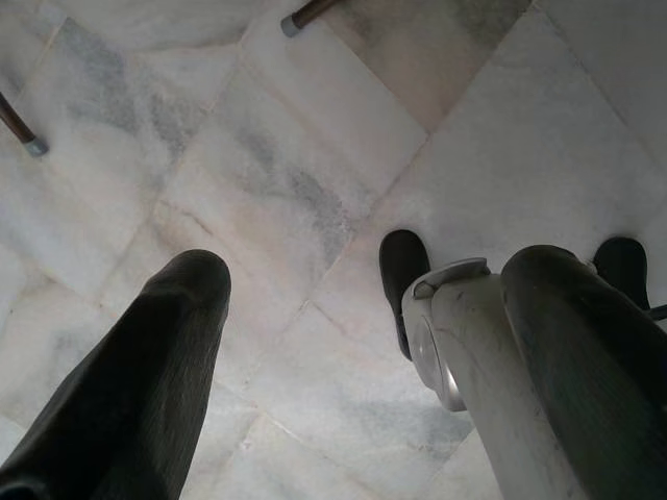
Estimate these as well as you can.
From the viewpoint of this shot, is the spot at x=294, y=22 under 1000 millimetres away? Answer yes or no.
yes

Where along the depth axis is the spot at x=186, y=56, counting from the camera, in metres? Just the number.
0.557

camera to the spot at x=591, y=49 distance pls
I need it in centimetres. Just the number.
52.1

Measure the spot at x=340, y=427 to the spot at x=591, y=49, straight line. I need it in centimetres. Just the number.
59.4

